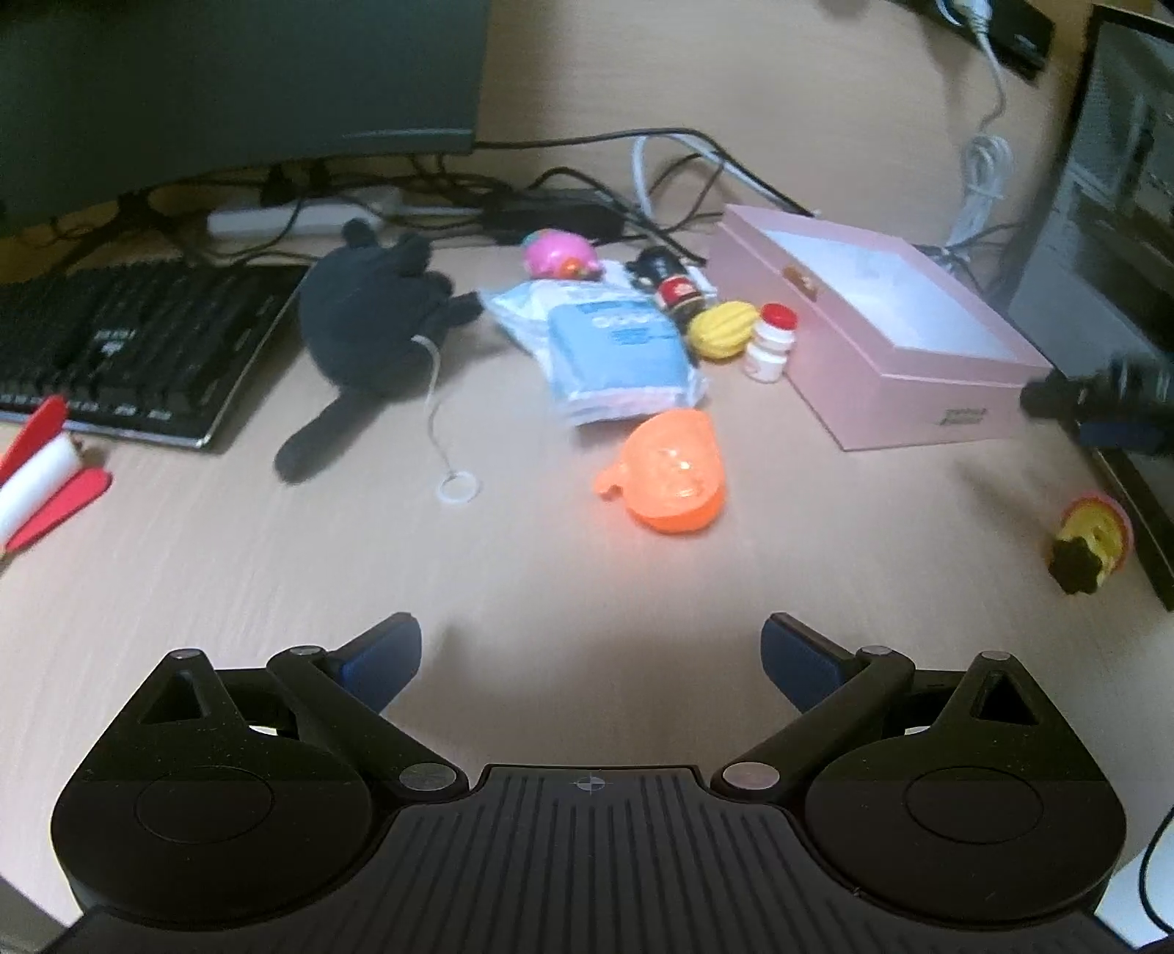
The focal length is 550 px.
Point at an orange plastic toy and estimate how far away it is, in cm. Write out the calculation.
Location: (672, 470)
Endpoints: (628, 437), (724, 505)
Span in pixels = √((724 − 628)² + (505 − 437)²) = 118 px
Real span ≈ 4.8 cm
Distance = focal length × real span / span in pixels = 550 × 4.8 / 118 = 22.4 cm
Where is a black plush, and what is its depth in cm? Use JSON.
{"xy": [374, 323], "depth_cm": 22.3}
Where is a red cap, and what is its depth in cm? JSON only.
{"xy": [779, 317], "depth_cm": 28.7}
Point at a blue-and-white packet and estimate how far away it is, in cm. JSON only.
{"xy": [613, 352], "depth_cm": 23.7}
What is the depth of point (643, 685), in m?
0.175
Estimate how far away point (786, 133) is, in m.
0.408
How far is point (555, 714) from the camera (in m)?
0.164
